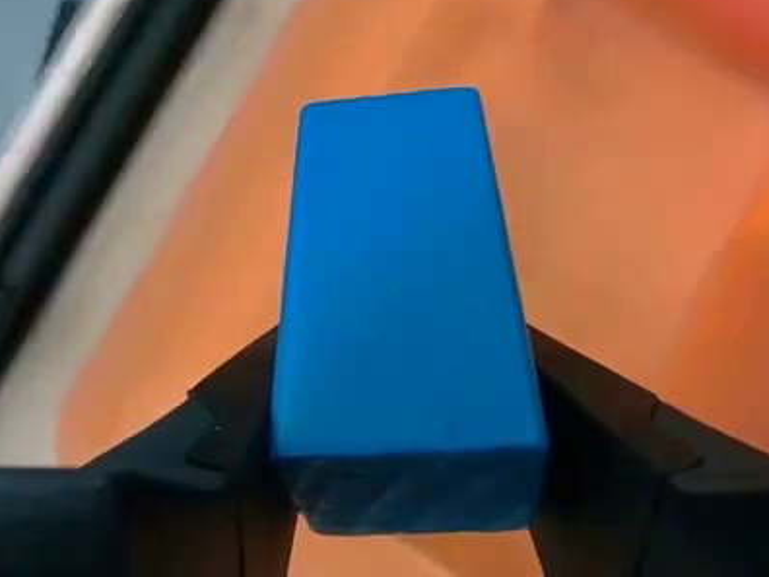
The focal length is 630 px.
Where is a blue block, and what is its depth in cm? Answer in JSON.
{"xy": [402, 294], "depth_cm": 8.0}
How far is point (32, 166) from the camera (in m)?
0.21
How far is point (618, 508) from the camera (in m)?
0.06
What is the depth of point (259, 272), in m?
0.20
